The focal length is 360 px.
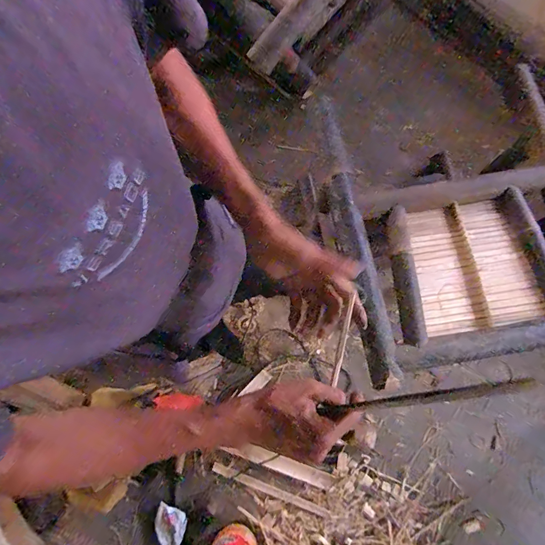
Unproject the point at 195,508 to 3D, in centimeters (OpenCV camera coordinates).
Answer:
(-23.9, 73.3, 110.9)

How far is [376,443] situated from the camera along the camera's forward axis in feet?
3.796

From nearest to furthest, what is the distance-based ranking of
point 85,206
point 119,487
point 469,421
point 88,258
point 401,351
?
point 85,206 < point 88,258 < point 401,351 < point 119,487 < point 469,421

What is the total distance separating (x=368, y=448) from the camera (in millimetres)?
1157

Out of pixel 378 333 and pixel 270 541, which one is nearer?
pixel 378 333

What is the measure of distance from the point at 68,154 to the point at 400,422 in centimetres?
124.4

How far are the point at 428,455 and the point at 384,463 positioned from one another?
0.144m

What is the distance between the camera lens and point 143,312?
351 mm

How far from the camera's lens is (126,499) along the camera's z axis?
109.8 cm

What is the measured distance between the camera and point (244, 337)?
413 mm

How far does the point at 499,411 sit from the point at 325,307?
3.595 ft

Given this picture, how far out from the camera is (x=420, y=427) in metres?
1.173

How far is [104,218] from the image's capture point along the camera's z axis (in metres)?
0.242

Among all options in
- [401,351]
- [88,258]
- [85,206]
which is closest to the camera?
[85,206]

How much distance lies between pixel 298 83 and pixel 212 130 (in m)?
0.839

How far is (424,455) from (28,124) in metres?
1.337

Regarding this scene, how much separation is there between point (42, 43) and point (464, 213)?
3.117ft

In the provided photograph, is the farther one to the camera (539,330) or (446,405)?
(446,405)

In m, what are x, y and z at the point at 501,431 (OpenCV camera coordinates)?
(0.747, 0.519, 1.163)

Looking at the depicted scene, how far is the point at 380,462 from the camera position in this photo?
1157mm

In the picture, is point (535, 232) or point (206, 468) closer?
point (535, 232)

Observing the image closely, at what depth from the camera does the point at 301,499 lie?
44.53 inches

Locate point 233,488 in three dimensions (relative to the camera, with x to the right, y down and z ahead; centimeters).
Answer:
(-12.5, 69.1, 114.0)
